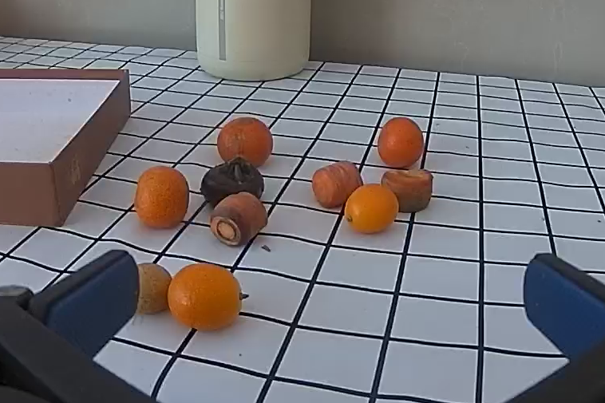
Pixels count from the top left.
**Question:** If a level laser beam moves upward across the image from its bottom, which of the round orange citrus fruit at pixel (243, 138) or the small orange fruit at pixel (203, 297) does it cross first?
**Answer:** The small orange fruit.

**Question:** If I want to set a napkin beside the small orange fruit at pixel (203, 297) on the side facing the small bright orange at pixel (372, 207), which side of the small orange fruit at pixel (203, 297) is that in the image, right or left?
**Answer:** Right.

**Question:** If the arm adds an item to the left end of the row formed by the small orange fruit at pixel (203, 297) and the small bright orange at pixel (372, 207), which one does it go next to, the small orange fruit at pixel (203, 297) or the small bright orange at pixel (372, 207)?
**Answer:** The small orange fruit.

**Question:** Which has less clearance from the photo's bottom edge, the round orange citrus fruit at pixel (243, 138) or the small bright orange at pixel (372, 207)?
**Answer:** The small bright orange.

